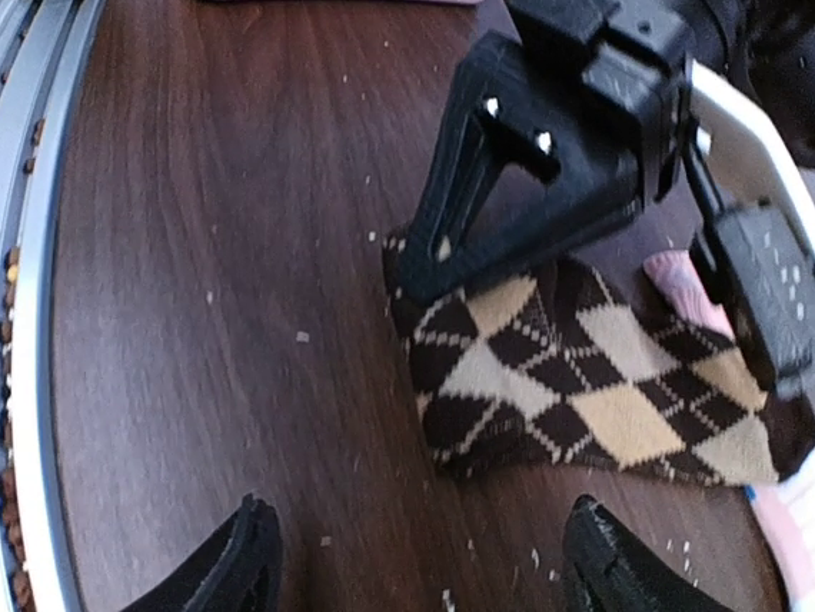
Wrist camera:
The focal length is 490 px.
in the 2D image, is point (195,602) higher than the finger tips No
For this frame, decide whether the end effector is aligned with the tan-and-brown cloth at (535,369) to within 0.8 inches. No
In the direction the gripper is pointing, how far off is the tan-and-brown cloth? 2.9 inches
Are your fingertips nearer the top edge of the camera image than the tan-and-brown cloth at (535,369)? No
